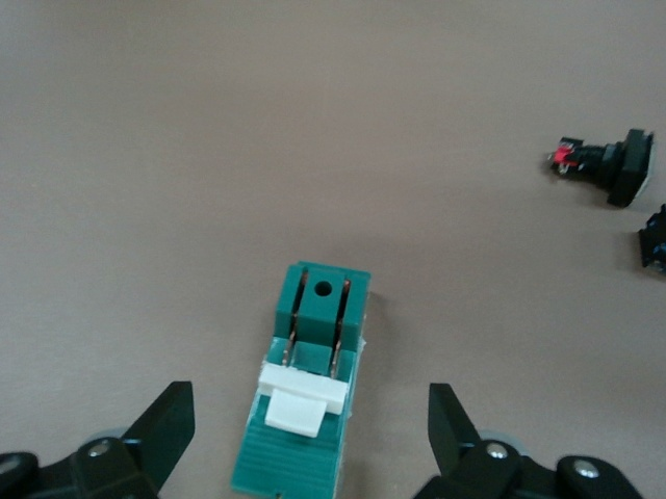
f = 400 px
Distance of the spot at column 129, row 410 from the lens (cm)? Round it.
Roughly 21 cm.

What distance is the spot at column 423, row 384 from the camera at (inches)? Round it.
Roughly 9 in.

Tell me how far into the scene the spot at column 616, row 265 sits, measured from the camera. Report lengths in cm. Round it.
Roughly 26 cm.

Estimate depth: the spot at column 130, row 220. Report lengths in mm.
Roughly 279 mm.

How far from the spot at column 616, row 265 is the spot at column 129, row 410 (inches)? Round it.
Roughly 12 in.

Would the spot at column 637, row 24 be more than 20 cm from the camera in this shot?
Yes.

